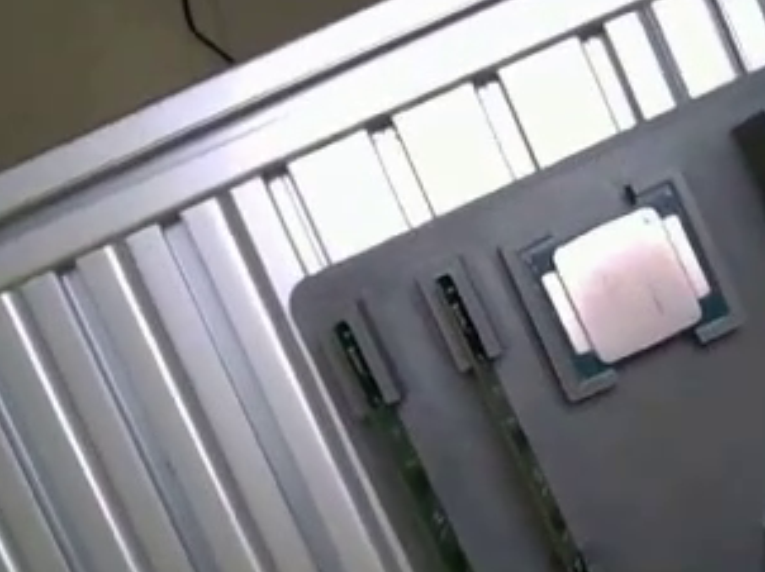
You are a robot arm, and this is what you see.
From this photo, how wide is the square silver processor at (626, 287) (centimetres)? 4.9
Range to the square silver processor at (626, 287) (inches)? 12.7
